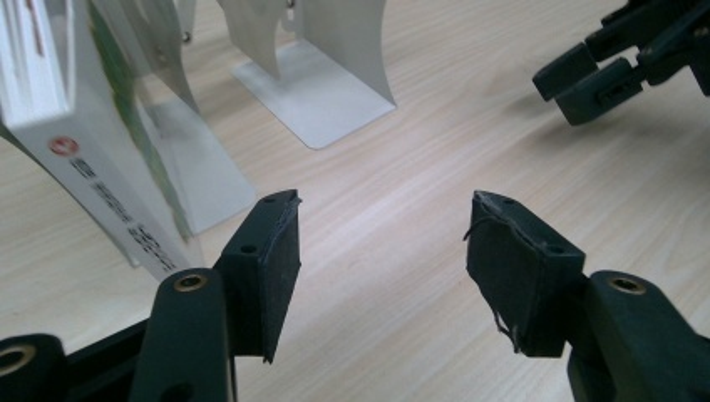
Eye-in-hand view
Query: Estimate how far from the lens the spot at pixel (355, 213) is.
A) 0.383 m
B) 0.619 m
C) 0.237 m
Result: C)
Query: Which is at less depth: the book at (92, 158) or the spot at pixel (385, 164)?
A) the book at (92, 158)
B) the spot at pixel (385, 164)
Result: A)
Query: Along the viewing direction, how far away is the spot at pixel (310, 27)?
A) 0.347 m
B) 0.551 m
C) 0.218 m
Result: A)
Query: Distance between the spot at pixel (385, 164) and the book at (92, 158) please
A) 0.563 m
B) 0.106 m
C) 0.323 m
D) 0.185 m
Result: D)
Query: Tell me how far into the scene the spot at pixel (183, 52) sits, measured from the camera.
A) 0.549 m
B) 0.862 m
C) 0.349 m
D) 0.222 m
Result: C)
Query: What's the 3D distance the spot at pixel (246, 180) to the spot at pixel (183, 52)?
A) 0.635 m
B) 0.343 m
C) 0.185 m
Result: C)
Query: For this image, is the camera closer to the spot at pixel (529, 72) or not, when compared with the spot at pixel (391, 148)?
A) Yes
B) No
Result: B)
